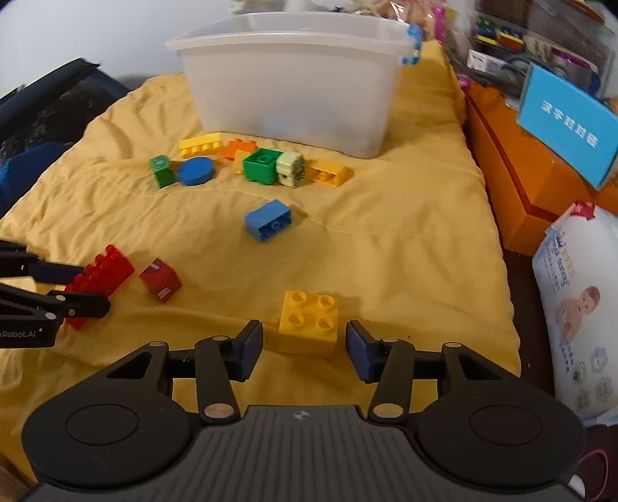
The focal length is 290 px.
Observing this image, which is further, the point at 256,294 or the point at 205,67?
the point at 205,67

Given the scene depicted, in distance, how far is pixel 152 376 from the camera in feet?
0.214

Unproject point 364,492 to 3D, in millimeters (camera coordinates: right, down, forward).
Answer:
(9, 38, 35)

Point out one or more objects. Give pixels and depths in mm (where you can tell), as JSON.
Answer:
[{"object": "square yellow brick", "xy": [309, 322], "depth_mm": 138}, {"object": "wipes pack", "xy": [579, 316]}]

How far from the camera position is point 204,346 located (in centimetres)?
8.7

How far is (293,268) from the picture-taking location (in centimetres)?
19.9

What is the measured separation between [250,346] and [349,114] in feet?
0.782

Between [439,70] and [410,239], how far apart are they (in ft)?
1.085

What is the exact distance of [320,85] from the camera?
0.776 feet

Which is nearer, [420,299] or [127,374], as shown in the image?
[127,374]

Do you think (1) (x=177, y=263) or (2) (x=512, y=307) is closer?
(2) (x=512, y=307)

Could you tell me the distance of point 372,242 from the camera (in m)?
0.210

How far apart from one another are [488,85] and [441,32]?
243 mm

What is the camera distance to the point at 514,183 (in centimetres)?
21.4

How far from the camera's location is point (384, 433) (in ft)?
0.162

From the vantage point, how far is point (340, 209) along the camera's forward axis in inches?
9.22

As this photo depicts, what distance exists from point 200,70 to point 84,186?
7.77 inches

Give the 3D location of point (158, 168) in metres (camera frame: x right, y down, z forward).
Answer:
(-0.148, -0.091, 0.248)
